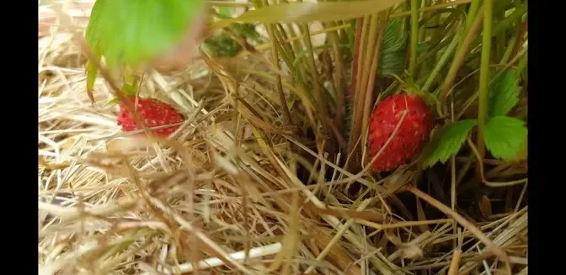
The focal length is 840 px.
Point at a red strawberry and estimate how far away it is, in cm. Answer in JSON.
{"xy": [405, 132], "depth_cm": 20.5}
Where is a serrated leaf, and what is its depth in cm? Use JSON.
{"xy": [446, 142], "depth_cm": 20.4}
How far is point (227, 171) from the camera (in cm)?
22.0
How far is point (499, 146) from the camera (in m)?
0.193
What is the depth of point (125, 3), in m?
0.181
